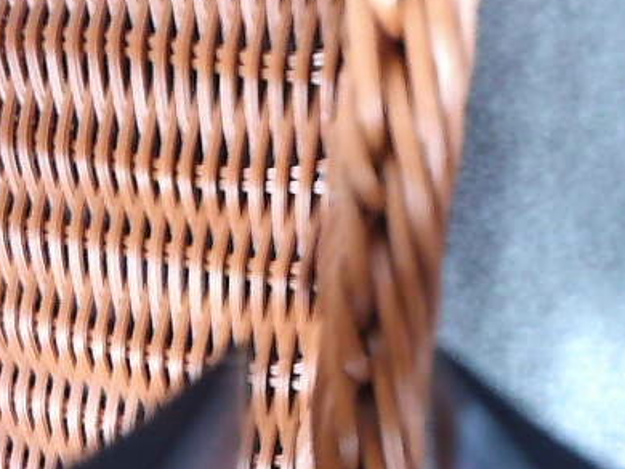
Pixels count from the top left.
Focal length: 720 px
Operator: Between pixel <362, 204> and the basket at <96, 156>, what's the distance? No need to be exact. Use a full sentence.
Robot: The estimated distance from the basket at <96, 156> to pixel <362, 204> is 4 inches.
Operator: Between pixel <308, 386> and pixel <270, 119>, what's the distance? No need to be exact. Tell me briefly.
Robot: The estimated distance from pixel <270, 119> to pixel <308, 386> is 2 inches.
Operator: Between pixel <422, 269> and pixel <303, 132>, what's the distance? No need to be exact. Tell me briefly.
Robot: The estimated distance from pixel <303, 132> to pixel <422, 269> is 2 inches.
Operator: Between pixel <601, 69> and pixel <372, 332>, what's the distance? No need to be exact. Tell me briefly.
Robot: The estimated distance from pixel <372, 332> to pixel <601, 69> is 3 inches.
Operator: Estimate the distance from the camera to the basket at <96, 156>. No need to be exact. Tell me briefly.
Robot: The basket at <96, 156> sits 7 inches from the camera.
